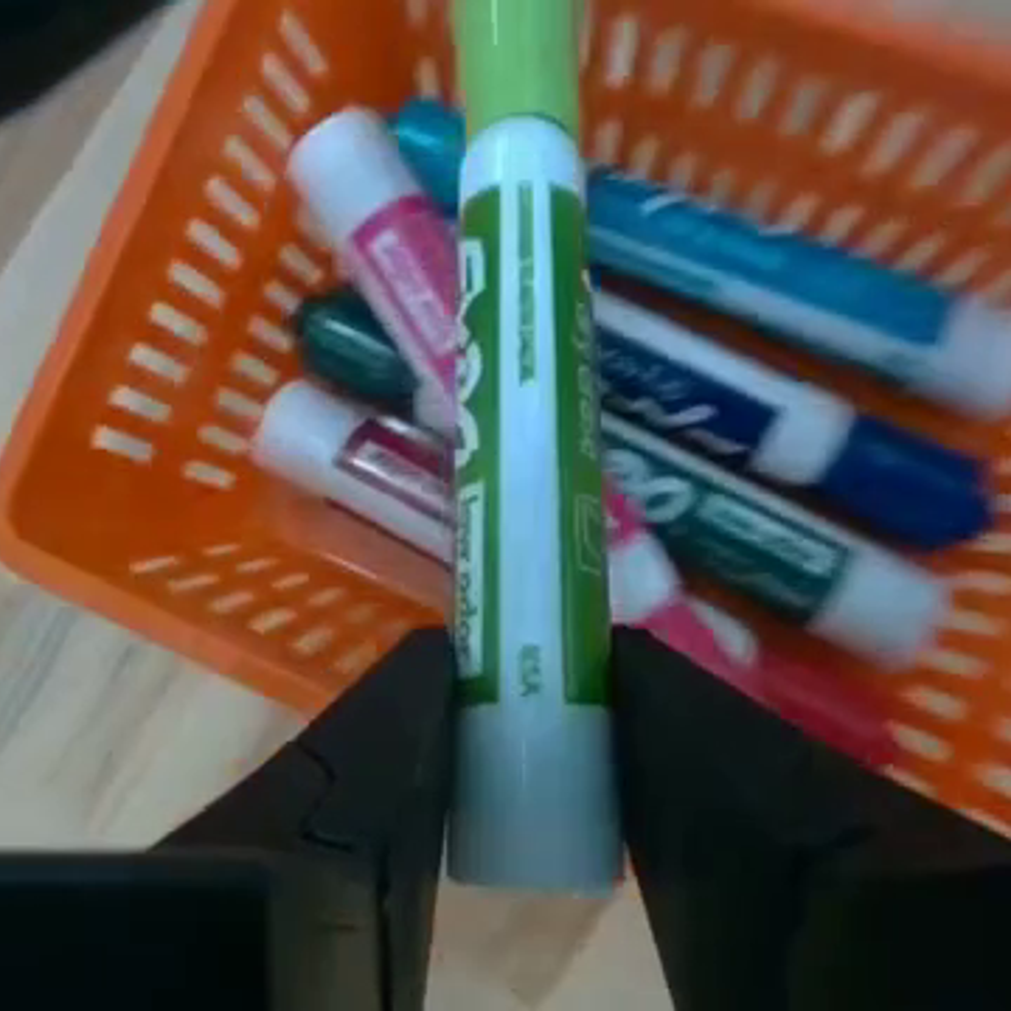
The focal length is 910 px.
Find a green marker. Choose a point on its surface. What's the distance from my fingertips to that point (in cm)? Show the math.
Where the fingertips would meet: at (534, 673), depth ≈ 11.0 cm
Green marker: at (534, 818), depth ≈ 8.5 cm
Ahead = object depth - fingertip depth = 8.5 - 11.0 = -2.5 cm
Right of the fingertips ≈ -0.2 cm
Down from the fingertips ≈ 1.0 cm
Straight-line distance = sqrt(ahead^2 + right^2 + down^2) = sqrt((-2.5)^2 + (-0.2)^2 + 1.0^2) = 2.7 cm
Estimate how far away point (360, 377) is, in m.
0.16
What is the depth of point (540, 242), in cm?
10.6
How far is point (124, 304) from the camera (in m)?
0.13
